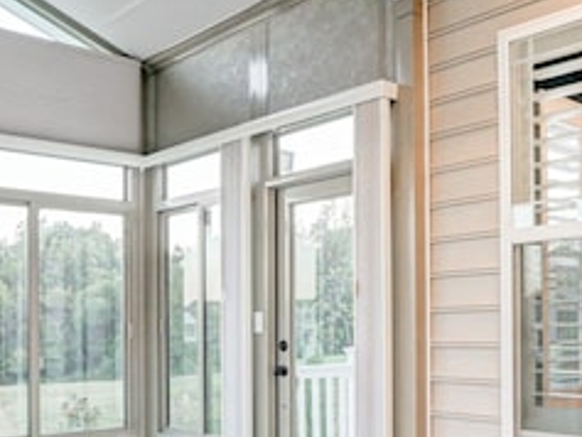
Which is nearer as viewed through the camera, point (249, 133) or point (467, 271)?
point (467, 271)

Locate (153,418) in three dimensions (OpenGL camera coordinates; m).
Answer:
(-0.99, -1.46, -5.61)

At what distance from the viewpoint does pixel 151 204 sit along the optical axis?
582cm

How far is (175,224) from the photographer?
223 inches

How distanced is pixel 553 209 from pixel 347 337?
56.9 inches

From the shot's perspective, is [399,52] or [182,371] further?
[182,371]

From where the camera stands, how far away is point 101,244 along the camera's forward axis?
5.67m

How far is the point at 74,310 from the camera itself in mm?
5476

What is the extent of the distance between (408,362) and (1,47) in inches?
131

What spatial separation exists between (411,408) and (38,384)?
2665mm

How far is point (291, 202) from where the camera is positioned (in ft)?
15.5

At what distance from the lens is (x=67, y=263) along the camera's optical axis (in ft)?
18.0

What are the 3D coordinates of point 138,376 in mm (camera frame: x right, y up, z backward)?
(-1104, -1164, -5675)

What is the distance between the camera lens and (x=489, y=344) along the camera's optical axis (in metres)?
3.60

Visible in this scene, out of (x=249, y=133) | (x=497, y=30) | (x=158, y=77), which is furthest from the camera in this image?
(x=158, y=77)

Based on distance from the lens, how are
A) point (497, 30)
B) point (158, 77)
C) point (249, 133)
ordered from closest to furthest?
point (497, 30) → point (249, 133) → point (158, 77)

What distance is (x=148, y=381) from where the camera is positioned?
5.68 metres

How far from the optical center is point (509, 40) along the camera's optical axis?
12.0ft

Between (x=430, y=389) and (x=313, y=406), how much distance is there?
1032 millimetres

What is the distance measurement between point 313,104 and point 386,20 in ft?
1.94

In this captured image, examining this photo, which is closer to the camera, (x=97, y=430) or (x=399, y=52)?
(x=399, y=52)

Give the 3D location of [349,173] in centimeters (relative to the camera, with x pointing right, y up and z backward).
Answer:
(32, 23, -432)

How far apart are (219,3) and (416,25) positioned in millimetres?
1527
